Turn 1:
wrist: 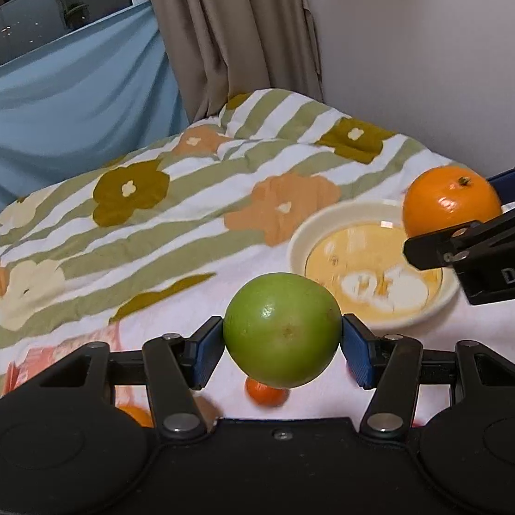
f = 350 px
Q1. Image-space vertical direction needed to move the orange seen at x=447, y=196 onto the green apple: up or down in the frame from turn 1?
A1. Down

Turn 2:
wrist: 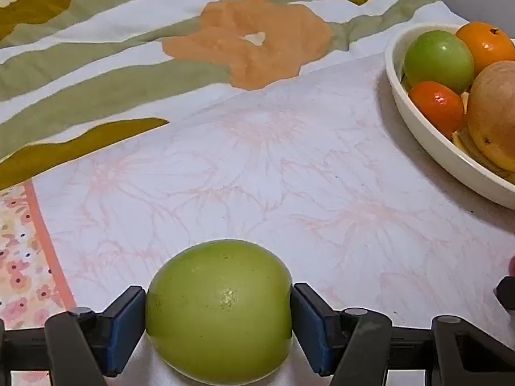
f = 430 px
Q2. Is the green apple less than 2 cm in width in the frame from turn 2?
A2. No

